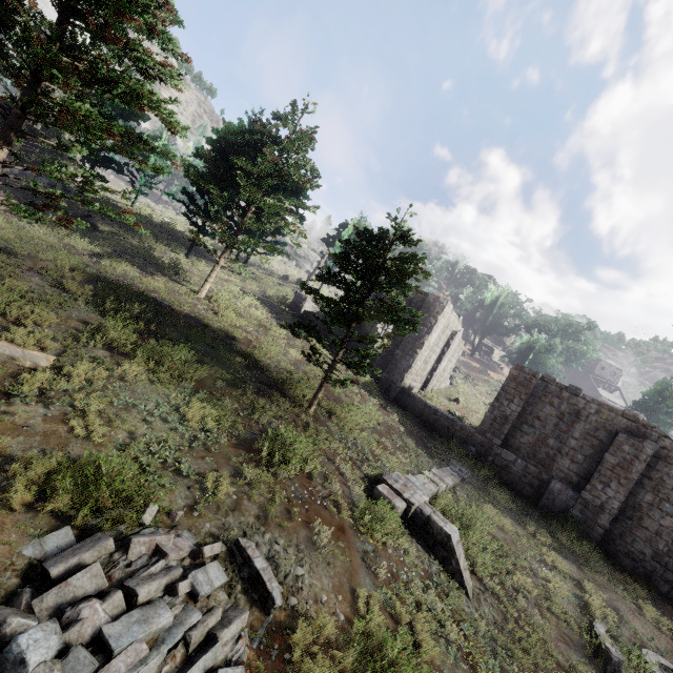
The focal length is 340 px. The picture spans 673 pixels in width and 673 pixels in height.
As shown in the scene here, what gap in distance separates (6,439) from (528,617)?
12599 millimetres

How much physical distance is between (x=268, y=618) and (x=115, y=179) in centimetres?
8596

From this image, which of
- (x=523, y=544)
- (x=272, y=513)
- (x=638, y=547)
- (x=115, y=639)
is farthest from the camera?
(x=638, y=547)

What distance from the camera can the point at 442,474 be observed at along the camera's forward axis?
540 inches

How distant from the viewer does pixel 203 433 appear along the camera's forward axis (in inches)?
330

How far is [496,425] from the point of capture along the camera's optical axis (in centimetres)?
1775

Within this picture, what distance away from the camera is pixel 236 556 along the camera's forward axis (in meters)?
5.96

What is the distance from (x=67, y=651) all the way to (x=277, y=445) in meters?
5.26

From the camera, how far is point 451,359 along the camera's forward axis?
28094mm

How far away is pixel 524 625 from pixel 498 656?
6.05 ft

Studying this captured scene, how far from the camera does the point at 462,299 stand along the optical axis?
75.9 m

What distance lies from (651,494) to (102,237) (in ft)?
99.1

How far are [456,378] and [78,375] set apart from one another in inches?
1220

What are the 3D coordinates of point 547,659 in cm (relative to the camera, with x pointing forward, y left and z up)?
(809, -507, -778)

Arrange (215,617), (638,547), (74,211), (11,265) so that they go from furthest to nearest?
(74,211), (638,547), (11,265), (215,617)

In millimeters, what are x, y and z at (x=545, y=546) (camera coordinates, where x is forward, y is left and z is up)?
(13109, -8132, -8173)

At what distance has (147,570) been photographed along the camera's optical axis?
188 inches

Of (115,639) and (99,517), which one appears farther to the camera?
(99,517)

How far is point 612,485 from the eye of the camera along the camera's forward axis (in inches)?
578

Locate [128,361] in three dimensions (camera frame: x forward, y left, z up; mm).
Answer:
(8898, 5492, -653)

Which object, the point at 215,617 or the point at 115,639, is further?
the point at 215,617

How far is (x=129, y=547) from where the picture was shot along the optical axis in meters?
4.92
